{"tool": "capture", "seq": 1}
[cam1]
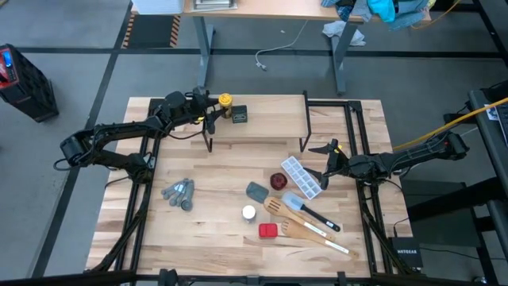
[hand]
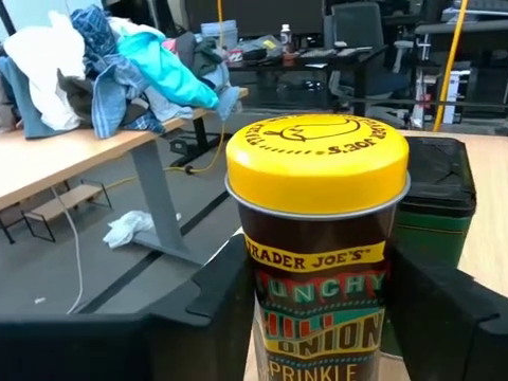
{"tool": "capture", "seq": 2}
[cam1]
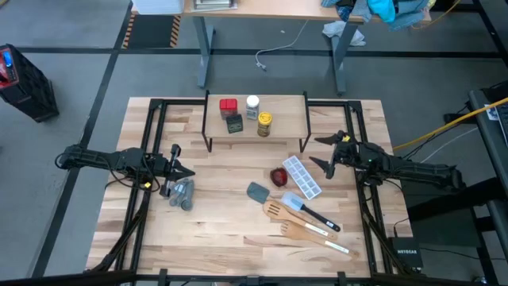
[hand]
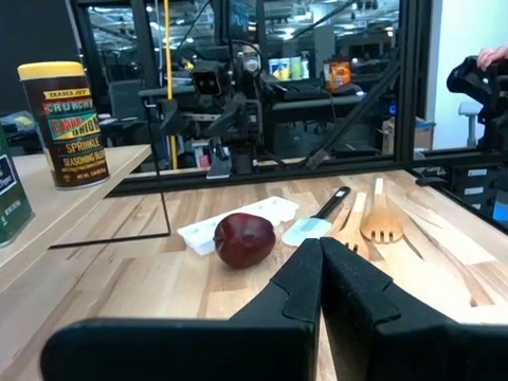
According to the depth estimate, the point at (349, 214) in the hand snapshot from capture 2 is 55.3 cm from the camera.
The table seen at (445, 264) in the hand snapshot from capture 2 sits 41.0 cm from the camera.
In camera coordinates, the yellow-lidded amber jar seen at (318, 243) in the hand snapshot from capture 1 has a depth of 8.0 cm.
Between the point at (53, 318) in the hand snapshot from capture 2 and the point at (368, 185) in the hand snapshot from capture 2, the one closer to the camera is the point at (53, 318) in the hand snapshot from capture 2.
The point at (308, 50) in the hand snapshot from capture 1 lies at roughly 206.6 cm from the camera.
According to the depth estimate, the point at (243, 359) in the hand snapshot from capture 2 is 3.5 cm from the camera.
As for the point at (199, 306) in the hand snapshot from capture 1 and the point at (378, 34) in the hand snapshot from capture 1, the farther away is the point at (378, 34) in the hand snapshot from capture 1.
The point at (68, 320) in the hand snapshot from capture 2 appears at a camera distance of 40.6 cm.
